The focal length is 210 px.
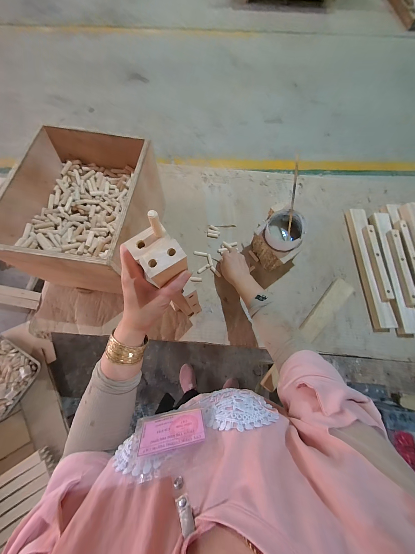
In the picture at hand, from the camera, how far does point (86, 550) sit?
0.587 ft

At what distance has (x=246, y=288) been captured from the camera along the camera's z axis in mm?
493

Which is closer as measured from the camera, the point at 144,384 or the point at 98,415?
the point at 98,415

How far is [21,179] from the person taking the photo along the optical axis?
46.0cm

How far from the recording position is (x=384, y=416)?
17.66 inches

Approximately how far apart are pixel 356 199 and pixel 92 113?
2.525 m

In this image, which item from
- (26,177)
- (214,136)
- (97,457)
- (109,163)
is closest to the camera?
(97,457)

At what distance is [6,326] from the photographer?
1506 millimetres

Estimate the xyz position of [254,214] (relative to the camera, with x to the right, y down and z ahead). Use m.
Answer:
(0.155, -0.206, 0.707)

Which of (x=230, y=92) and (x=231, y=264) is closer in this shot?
(x=231, y=264)

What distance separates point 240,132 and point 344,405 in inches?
90.28

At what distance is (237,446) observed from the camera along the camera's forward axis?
226mm

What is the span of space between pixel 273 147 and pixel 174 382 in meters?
2.073

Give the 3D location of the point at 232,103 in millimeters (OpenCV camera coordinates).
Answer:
(240, -1663, 2039)

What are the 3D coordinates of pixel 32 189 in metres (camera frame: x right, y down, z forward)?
(-0.402, -0.202, 0.490)

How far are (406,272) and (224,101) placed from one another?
2217mm

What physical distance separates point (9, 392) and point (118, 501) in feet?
4.463

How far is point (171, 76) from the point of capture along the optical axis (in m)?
1.946

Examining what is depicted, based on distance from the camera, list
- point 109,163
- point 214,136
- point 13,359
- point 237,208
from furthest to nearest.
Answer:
1. point 214,136
2. point 13,359
3. point 237,208
4. point 109,163

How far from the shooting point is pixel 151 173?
0.510 meters

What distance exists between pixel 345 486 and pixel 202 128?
2.384 meters

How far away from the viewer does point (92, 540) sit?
0.605 ft

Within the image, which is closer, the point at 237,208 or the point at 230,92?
the point at 237,208
